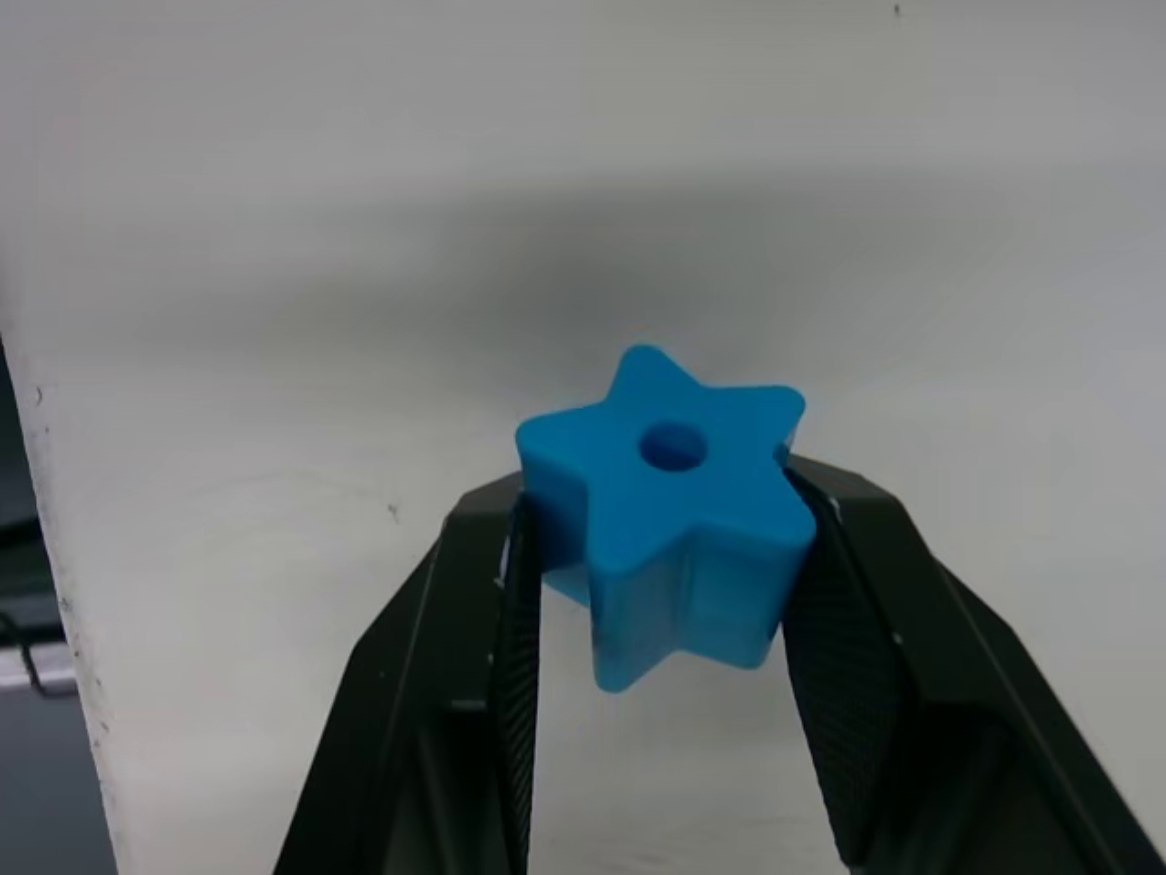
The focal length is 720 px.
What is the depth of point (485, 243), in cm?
11.2
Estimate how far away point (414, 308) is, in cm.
11.1
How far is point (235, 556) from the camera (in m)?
0.112
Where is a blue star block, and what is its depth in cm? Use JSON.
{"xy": [673, 513], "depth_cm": 7.5}
